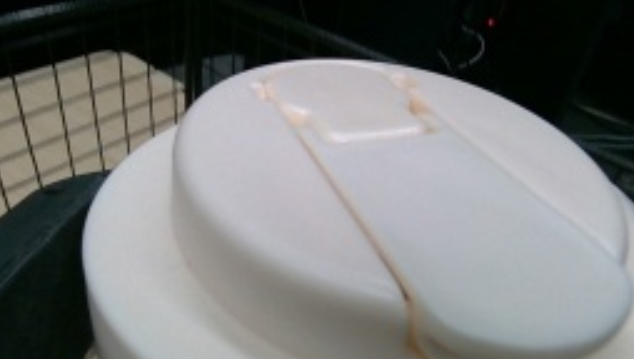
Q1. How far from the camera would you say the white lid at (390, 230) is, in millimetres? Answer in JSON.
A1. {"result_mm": 59}

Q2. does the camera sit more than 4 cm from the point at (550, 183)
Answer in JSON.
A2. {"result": true}

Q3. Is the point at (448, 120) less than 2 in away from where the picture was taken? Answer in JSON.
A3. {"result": false}

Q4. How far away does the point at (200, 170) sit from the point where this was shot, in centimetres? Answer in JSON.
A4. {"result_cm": 6.4}

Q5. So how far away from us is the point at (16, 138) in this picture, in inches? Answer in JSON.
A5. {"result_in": 15.2}

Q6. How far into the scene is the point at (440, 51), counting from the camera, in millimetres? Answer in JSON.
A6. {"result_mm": 1537}

